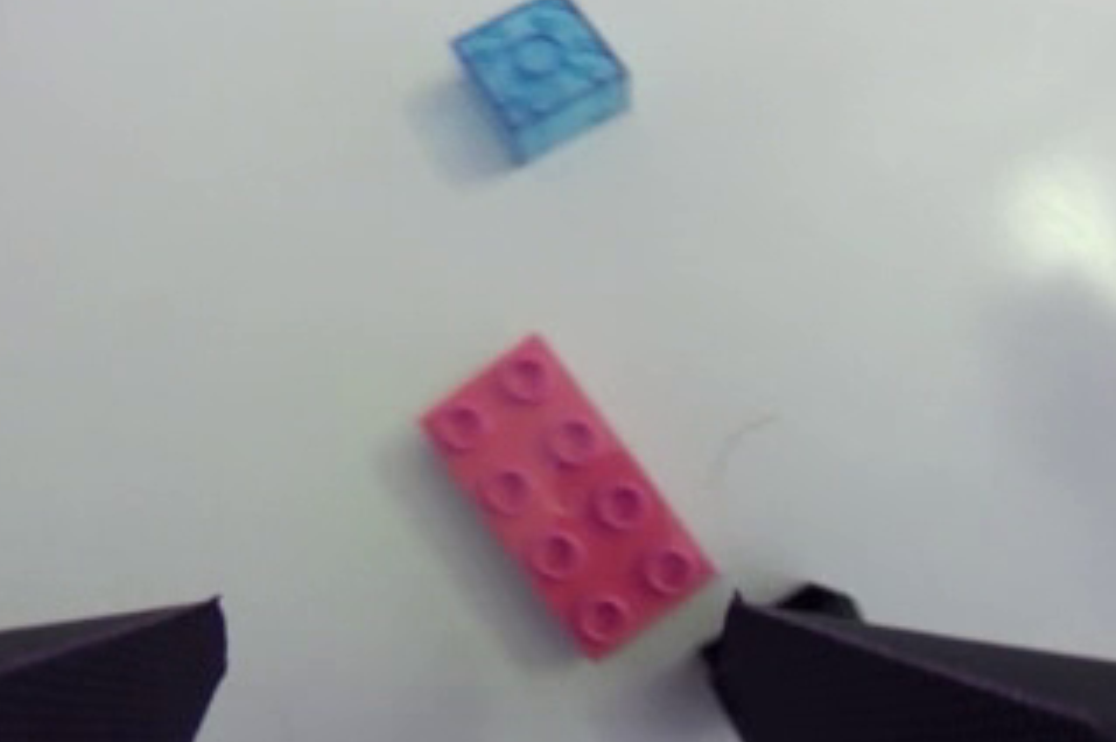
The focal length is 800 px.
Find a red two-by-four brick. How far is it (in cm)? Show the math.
Pixel: (568, 495)
Edge pixels: (474, 377), (656, 621)
Span in the image = sqrt((656 - 474)^2 + (621 - 377)^2) = 304 px
True span ≈ 6.1 cm
Depth = focal length * true span / span in the image = 800 * 6.1 / 304 = 16.1 cm
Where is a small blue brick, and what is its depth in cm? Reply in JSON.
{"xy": [544, 78], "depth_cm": 16.8}
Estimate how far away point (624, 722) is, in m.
0.167
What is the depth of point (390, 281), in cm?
18.9
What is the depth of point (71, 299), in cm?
20.6
